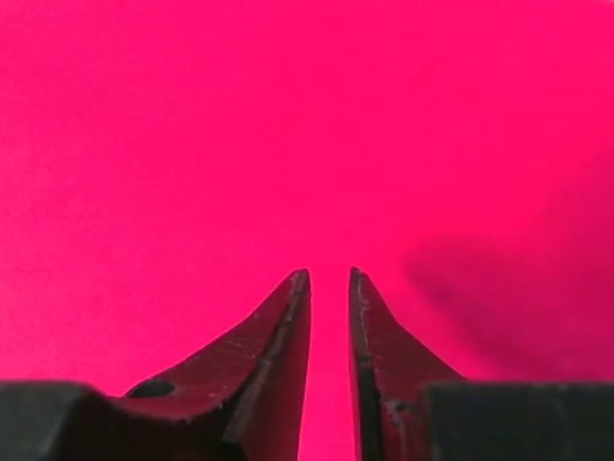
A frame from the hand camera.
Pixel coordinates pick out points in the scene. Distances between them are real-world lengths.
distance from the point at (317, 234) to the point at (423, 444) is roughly 6.0 in
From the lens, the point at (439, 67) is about 6.2 in away.
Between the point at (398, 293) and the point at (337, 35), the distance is 3.2 in.
